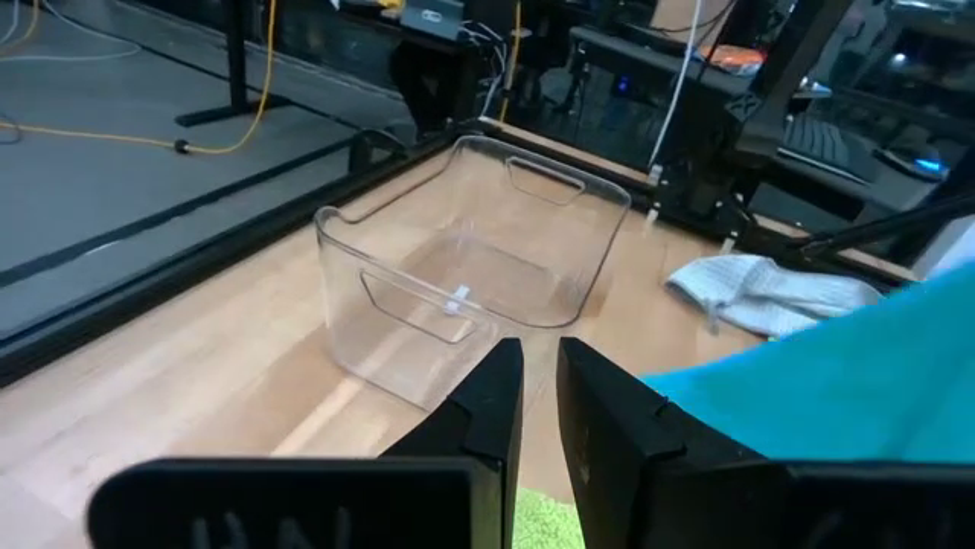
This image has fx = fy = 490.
**How far are the gripper fingertips from the lime green towel near [546, 519]? Tell me briefly.**
The fingertips are 0.167 meters from the lime green towel near [546, 519].

